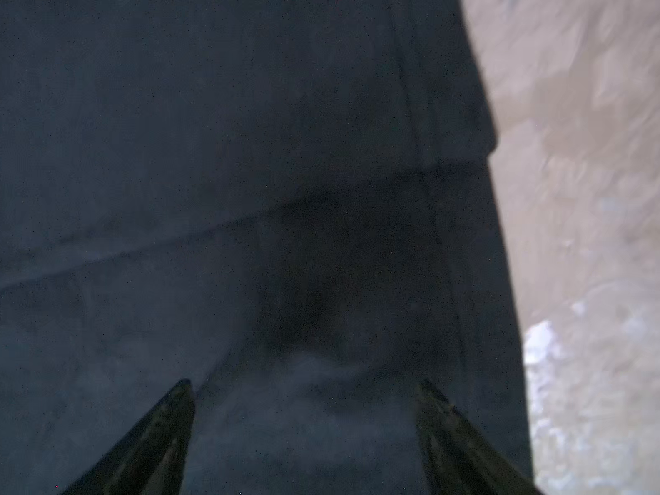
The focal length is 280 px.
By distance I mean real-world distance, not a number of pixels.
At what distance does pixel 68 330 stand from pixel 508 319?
220 millimetres

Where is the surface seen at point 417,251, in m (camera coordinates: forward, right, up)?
(0.117, 0.035, -0.001)

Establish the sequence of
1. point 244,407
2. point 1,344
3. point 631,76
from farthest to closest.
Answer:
point 1,344
point 244,407
point 631,76

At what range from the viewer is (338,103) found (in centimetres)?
11.6

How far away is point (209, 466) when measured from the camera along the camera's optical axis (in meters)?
0.143

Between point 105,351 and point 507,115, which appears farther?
point 105,351

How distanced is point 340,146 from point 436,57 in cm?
4.6

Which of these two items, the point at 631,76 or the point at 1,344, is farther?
the point at 1,344

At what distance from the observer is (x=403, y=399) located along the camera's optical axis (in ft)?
0.406

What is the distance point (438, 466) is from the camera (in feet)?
0.281

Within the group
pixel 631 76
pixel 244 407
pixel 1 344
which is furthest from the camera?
pixel 1 344

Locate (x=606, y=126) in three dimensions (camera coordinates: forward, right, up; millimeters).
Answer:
(105, 94, 39)

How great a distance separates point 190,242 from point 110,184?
5.5 centimetres

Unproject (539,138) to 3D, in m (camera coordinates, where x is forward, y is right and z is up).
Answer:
(0.108, 0.075, 0.037)

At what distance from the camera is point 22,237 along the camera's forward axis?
0.487 feet

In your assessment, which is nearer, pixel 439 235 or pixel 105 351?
pixel 439 235

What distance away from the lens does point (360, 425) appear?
128mm

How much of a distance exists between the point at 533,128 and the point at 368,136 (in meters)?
0.058

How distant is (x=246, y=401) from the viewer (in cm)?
13.7

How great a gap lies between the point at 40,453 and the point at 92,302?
0.105m

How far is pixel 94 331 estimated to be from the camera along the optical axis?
14.4cm

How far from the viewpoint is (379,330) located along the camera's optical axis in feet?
0.402

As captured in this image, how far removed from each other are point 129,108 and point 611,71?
0.197 m
